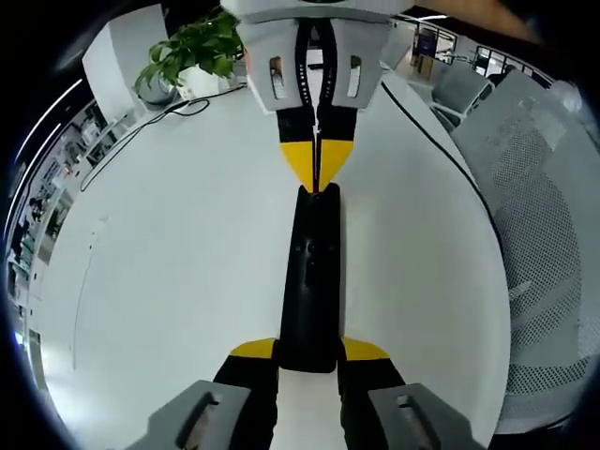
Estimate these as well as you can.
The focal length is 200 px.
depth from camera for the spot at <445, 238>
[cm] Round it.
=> 16 cm
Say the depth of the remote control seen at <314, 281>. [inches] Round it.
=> 5 in
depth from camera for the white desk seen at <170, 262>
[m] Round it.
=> 0.16 m
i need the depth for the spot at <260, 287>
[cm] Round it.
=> 15 cm
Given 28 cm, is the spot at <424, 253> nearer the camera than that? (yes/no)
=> yes
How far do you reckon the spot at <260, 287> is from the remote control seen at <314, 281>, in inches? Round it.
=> 2 in
